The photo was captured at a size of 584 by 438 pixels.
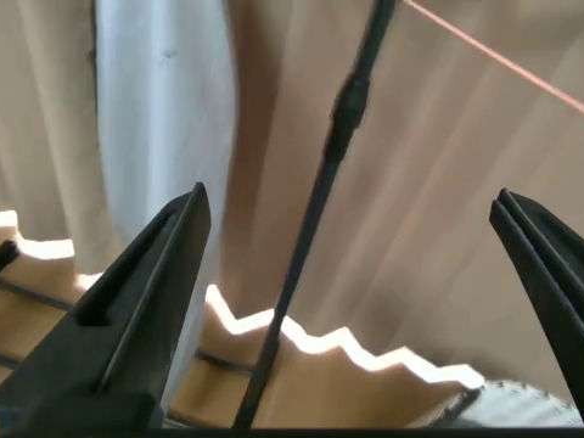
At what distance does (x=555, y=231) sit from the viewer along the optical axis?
4.11 inches

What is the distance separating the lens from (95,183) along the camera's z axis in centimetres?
86.7

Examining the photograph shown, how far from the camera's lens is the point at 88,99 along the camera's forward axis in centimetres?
73.9

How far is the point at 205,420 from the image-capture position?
0.875 m

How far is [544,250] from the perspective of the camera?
0.102 m

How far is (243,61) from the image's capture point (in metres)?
0.645

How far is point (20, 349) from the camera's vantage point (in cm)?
89.7
